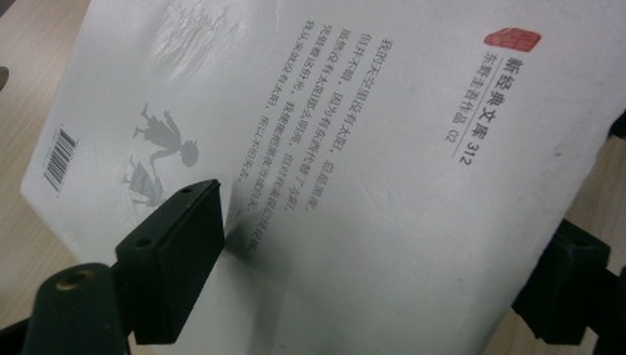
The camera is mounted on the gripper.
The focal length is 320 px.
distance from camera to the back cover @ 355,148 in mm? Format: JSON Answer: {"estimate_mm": 80}
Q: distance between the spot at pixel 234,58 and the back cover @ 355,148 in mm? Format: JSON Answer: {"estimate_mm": 52}
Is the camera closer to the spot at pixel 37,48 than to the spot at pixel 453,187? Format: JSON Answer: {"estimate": false}
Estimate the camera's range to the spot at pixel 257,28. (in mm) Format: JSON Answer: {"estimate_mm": 99}
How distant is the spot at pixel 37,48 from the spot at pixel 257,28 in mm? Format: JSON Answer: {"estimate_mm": 327}
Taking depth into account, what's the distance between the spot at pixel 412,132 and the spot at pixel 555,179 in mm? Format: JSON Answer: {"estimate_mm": 29}
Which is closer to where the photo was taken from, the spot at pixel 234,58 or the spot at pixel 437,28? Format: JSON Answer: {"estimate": "spot at pixel 437,28"}
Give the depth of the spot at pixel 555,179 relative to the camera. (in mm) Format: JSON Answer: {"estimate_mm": 62}
